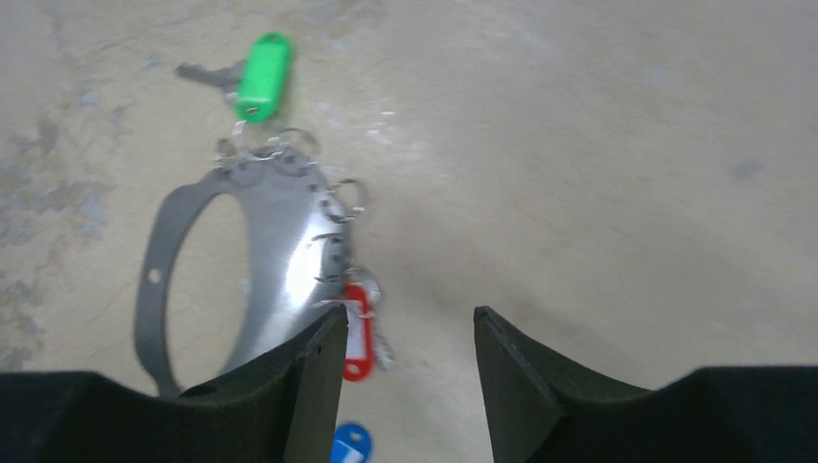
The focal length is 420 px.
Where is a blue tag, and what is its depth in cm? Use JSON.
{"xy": [350, 441], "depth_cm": 21.2}
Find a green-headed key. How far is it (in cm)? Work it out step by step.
Location: (265, 68)
Edge pixels: (249, 121), (278, 32)
Size in the image = √((278 - 249)² + (121 - 32)²) = 94 px
Actual size ≈ 4.8 cm
Distance from the camera = focal length × actual size / size in the image = 420 × 4.8 / 94 = 21.4 cm
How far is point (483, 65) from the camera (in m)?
0.188
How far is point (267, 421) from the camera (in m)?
0.070
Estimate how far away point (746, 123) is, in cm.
16.8
